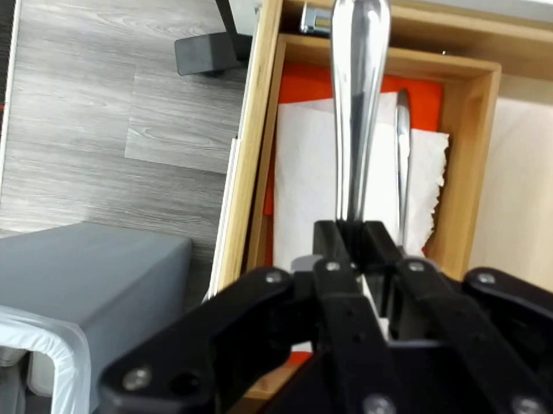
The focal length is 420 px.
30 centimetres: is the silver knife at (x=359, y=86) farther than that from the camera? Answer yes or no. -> No.
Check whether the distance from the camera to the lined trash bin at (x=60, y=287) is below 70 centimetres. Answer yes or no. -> Yes.
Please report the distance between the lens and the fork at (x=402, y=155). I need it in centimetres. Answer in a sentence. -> The camera sees the fork at (x=402, y=155) at a depth of 33.1 centimetres.
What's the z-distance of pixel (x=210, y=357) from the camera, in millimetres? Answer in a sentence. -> In this image, the depth of pixel (x=210, y=357) is roughly 92 millimetres.
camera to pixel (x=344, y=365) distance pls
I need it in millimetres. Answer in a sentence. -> The distance between the lens and pixel (x=344, y=365) is 78 millimetres.
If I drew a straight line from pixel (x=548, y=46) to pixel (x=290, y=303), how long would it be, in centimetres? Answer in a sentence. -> As the crow flies, pixel (x=548, y=46) to pixel (x=290, y=303) is 27.1 centimetres.
